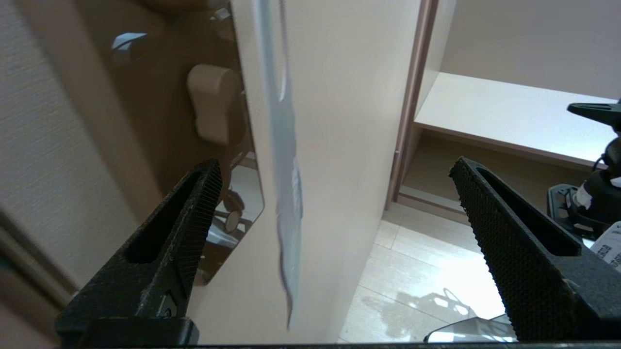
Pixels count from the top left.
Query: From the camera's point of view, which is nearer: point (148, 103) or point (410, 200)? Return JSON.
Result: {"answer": "point (148, 103)"}
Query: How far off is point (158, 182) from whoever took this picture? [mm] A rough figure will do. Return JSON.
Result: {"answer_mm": 152}
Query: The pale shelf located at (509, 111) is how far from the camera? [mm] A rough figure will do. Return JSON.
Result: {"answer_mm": 1177}
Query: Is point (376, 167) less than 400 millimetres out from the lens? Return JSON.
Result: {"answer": false}
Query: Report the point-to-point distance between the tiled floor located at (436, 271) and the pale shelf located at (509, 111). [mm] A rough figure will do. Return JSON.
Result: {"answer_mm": 657}
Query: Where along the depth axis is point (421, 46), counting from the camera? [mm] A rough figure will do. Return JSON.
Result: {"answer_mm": 916}
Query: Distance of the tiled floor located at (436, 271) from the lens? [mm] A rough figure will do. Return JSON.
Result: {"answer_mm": 1102}
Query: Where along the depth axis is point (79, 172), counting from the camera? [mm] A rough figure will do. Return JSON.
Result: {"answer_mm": 118}
